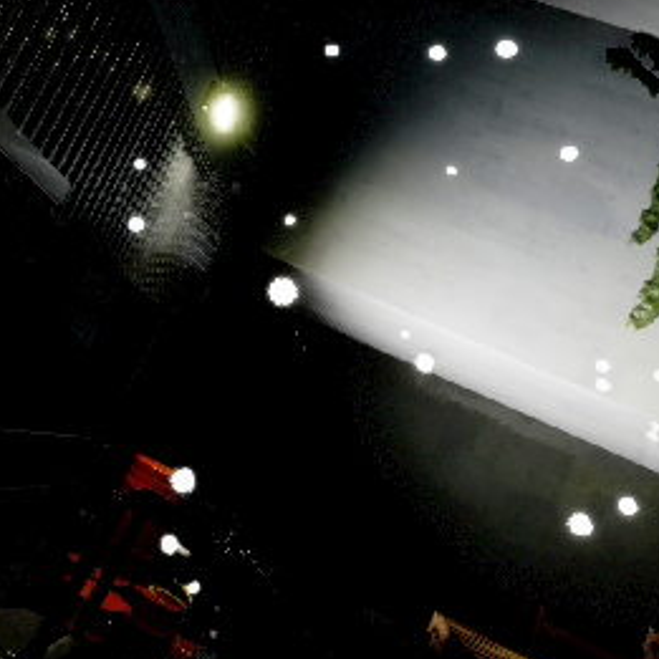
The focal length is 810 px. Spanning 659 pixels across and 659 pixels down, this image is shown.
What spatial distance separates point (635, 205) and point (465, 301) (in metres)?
2.57

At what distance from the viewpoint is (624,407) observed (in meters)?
11.1

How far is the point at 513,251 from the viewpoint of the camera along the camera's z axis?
1127 cm

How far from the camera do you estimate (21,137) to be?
3.20m

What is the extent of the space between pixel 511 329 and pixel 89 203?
22.8 ft

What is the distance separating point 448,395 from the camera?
49.2 ft

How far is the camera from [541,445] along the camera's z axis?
14.9 meters

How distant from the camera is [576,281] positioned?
11.2 meters

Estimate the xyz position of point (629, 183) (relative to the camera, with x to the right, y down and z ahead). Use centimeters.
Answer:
(390, -204, 1142)

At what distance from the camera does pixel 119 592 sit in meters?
7.68

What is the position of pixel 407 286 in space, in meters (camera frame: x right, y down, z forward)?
(0.98, -0.65, 11.18)

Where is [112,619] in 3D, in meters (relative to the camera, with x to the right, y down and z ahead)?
(-1.32, 1.70, 4.92)

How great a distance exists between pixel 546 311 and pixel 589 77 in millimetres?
3407

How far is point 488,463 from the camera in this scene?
584 inches

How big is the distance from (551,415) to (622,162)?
4401 millimetres

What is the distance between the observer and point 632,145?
1150 cm
